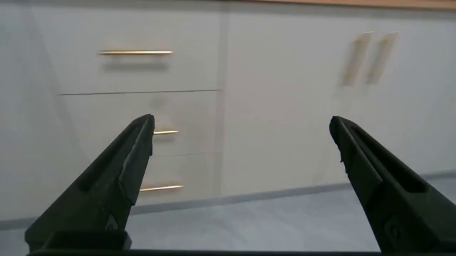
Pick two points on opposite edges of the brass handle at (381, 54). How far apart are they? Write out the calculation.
True span ≈ 16.4 cm
Endpoints: (370, 83), (391, 33)
Span in the image = √((391 − 370)² + (83 − 33)²) = 54 px
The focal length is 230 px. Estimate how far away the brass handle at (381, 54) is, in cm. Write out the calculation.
Depth = focal length × true span / span in the image = 230 × 16.4 / 54 = 69.9 cm
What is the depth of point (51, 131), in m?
0.668
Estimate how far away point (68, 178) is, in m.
0.780
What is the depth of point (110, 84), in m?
0.629
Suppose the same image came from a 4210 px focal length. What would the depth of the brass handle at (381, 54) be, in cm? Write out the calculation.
Depth = focal length × true span / span in the image = 4210 × 16.4 / 54 = 1278.6 cm
